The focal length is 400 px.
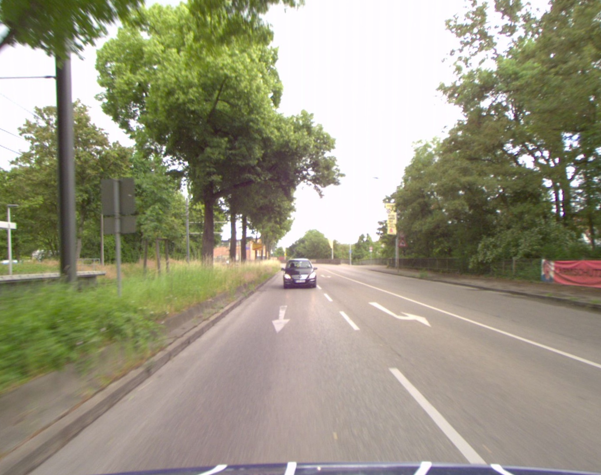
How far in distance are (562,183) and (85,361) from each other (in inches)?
883

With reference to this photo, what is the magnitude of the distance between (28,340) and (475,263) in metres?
24.4

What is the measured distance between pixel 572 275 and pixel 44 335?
58.9 ft

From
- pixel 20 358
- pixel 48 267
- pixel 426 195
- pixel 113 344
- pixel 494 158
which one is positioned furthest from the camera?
pixel 426 195

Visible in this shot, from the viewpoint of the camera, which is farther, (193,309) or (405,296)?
(405,296)

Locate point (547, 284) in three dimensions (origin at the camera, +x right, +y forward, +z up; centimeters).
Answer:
(1070, 1741, -208)

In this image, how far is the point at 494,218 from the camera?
24670 mm

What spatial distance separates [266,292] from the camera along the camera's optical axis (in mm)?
20001

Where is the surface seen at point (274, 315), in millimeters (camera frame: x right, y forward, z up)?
(-795, 11736, -2362)

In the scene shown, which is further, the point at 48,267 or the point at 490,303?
the point at 48,267

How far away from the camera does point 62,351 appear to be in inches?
185

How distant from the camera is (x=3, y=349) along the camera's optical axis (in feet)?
13.5

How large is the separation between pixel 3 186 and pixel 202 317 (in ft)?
88.8

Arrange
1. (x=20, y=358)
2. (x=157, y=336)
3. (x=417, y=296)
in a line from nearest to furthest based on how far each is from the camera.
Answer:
1. (x=20, y=358)
2. (x=157, y=336)
3. (x=417, y=296)

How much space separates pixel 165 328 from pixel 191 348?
2.08 ft

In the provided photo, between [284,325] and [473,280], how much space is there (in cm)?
1533

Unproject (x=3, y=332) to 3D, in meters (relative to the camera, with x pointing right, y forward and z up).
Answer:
(-3.87, 5.01, -1.25)

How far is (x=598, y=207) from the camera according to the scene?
16106 mm

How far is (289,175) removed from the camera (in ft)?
67.3

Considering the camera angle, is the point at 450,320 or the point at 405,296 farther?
the point at 405,296

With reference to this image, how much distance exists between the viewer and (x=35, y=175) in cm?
2913

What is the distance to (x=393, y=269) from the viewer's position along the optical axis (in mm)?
41010

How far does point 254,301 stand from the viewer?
52.2 feet
